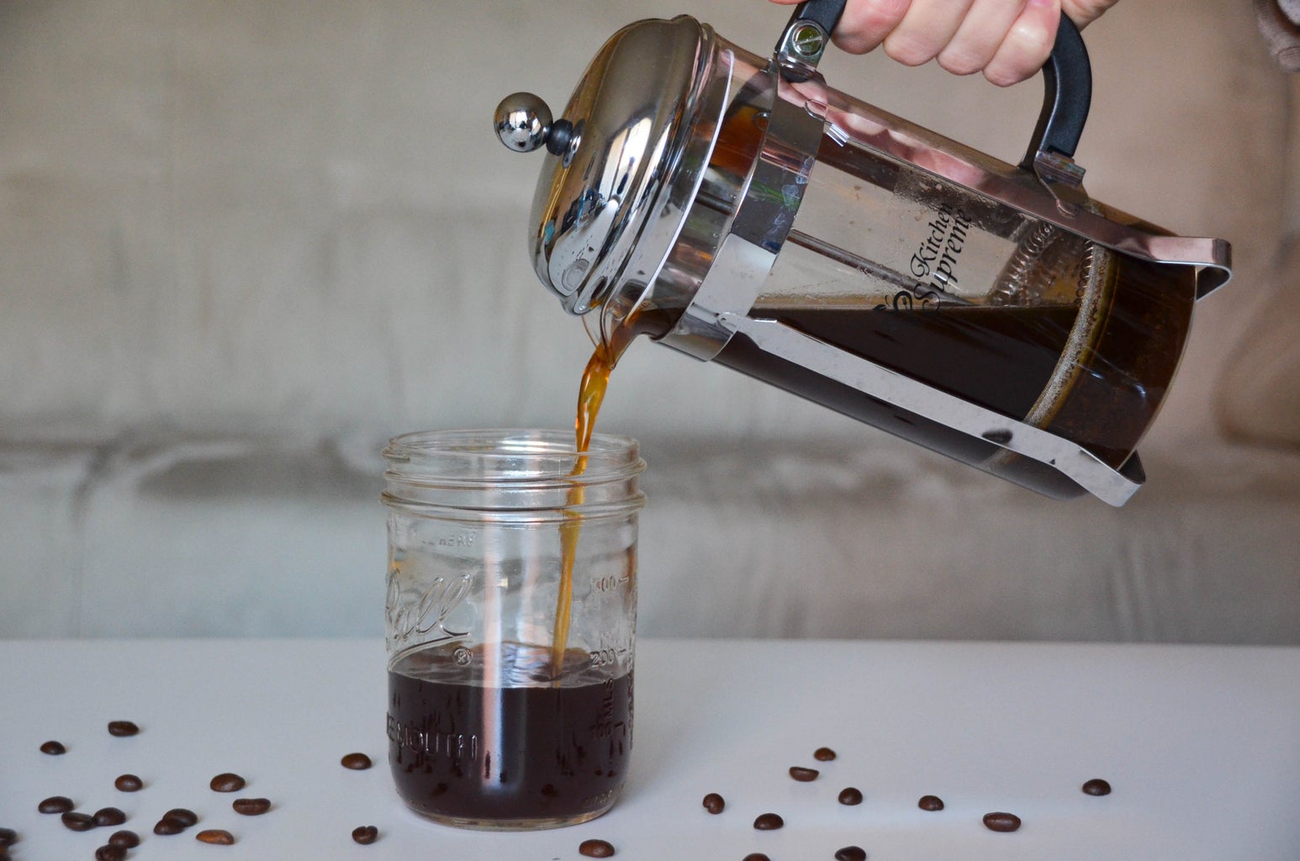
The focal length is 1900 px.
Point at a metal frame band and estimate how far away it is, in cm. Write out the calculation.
Pixel: (936, 407)
Edge pixels: (718, 318), (1135, 489)
Span in the image = sqrt((1135 - 718)^2 + (489 - 318)^2) = 451 px
Real span: about 13.8 cm
Distance = focal length * real span / span in the image = 1900 * 13.8 / 451 = 58.1 cm
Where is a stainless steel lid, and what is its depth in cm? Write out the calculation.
Pixel: (610, 156)
Edge pixels: (561, 299), (659, 21)
Span in the image = sqrt((659 - 561)^2 + (299 - 21)^2) = 295 px
Real span: about 8.6 cm
Distance = focal length * real span / span in the image = 1900 * 8.6 / 295 = 55.4 cm
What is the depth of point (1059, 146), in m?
0.613
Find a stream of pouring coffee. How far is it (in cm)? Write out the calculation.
Pixel: (578, 490)
Edge pixels: (552, 678), (616, 327)
Span in the image = sqrt((616 - 552)^2 + (678 - 327)^2) = 357 px
Real span: about 11.3 cm
Distance = focal length * real span / span in the image = 1900 * 11.3 / 357 = 60.1 cm
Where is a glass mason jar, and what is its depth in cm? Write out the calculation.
Pixel: (512, 622)
Edge pixels: (509, 829), (512, 430)
Span in the image = sqrt((512 - 509)^2 + (829 - 430)^2) = 399 px
Real span: about 12.6 cm
Distance = focal length * real span / span in the image = 1900 * 12.6 / 399 = 60.0 cm
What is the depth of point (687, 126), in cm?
54.9
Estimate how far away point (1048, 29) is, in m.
0.613
